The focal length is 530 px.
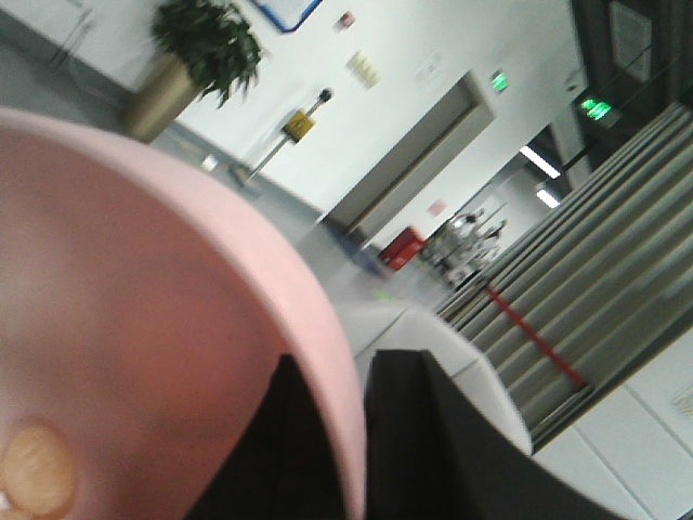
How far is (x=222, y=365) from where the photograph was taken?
152 millimetres

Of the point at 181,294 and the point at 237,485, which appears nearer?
the point at 237,485

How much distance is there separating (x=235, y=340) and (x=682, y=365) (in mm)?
3091

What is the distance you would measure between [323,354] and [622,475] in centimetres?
311.1

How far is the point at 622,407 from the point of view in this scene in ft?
9.011

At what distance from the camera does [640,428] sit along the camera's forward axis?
267.8cm

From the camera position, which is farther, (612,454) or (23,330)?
(612,454)

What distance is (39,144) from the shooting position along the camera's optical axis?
0.104 m

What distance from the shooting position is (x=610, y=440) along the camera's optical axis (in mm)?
2733

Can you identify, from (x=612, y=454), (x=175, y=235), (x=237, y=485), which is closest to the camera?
(x=237, y=485)

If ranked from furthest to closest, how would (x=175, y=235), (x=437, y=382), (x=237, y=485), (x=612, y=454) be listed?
(x=612, y=454)
(x=175, y=235)
(x=437, y=382)
(x=237, y=485)

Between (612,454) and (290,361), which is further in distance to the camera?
(612,454)

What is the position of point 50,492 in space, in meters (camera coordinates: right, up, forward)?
(-0.080, -0.067, 0.146)

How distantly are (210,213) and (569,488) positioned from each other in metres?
0.066

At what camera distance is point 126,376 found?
0.157 m

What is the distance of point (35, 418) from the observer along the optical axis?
0.151 metres

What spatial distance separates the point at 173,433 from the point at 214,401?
0.66 inches

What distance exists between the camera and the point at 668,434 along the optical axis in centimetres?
260.2

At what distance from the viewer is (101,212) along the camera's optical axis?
0.436ft

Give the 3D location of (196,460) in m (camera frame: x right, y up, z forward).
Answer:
(-0.042, -0.061, 0.154)

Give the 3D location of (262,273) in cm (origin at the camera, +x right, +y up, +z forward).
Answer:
(-1.3, -0.4, 8.8)

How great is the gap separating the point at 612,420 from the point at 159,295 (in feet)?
10.154

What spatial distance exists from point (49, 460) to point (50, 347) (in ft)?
0.102
